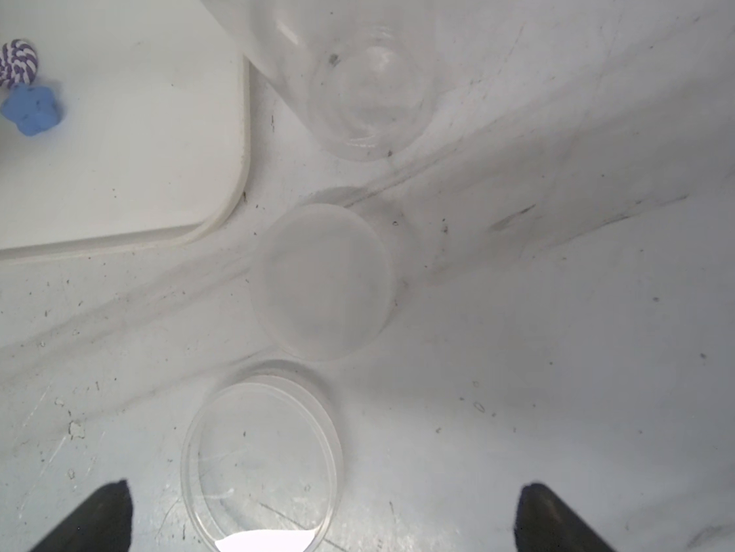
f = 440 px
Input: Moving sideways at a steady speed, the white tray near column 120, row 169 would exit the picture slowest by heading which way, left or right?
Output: right
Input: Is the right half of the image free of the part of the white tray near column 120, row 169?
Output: yes
